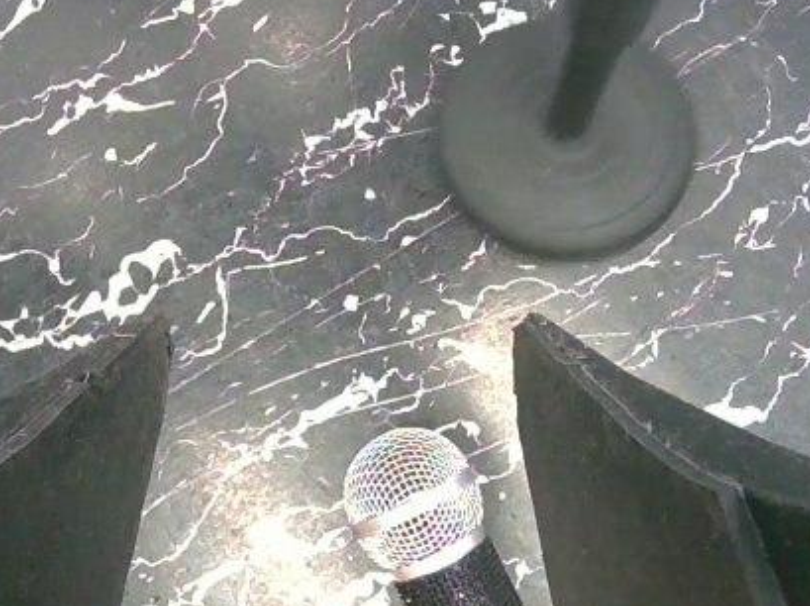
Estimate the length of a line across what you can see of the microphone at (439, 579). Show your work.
True size ≈ 3.7 cm
Edge pixels: (401, 596), (498, 555)
Size in the image = √((498 − 401)² + (596 − 555)²) = 105 px
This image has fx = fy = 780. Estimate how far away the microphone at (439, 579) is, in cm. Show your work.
Depth = focal length × true size / size in the image = 780 × 3.7 / 105 = 27.5 cm
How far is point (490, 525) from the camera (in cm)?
30.7
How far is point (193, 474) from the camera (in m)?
0.33
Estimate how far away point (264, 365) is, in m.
0.34
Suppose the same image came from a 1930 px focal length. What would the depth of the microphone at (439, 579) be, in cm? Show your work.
Depth = focal length × true size / size in the image = 1930 × 3.7 / 105 = 68.0 cm
